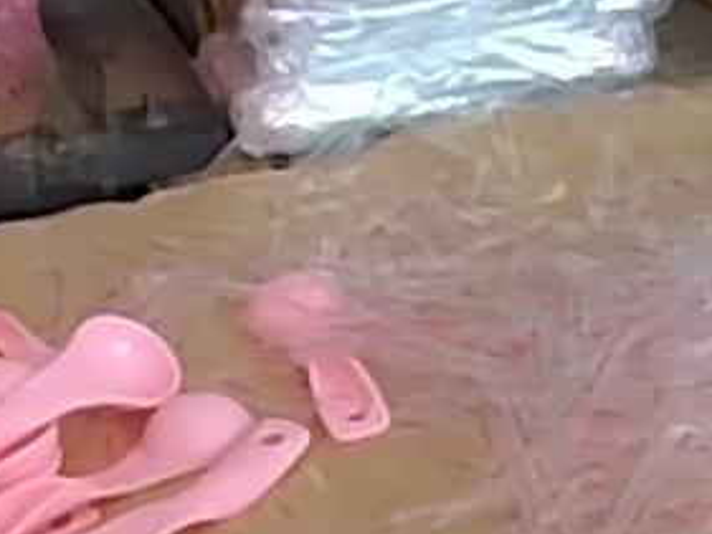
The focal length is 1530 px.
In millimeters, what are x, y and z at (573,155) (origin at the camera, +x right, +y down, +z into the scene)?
(88, -45, 628)

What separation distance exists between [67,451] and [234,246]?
0.479ft

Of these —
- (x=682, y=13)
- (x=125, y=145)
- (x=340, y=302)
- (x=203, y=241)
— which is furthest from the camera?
(x=682, y=13)

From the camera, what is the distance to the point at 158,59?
825 mm

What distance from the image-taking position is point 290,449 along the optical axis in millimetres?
459

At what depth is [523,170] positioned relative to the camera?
62.0cm

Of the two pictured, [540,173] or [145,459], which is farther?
[540,173]

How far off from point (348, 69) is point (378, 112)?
0.080 feet

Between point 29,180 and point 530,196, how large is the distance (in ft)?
0.701

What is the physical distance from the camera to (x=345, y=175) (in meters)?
0.647

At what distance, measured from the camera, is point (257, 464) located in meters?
0.454

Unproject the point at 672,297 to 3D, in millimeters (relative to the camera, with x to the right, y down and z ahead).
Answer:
(98, 10, 481)

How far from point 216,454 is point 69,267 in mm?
163

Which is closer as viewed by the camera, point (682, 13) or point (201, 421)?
point (201, 421)

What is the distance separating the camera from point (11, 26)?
73.8 centimetres

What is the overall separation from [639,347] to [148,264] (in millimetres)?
207

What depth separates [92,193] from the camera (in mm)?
657

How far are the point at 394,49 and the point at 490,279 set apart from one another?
19.1cm

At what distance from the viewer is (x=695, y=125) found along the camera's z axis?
64.2 centimetres

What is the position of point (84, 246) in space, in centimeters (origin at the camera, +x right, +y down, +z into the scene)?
(-11.0, -0.8, 61.8)

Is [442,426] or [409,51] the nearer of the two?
[442,426]

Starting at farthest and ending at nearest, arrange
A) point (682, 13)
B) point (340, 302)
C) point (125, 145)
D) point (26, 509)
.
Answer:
point (682, 13)
point (125, 145)
point (340, 302)
point (26, 509)

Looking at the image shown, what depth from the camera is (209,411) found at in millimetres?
480
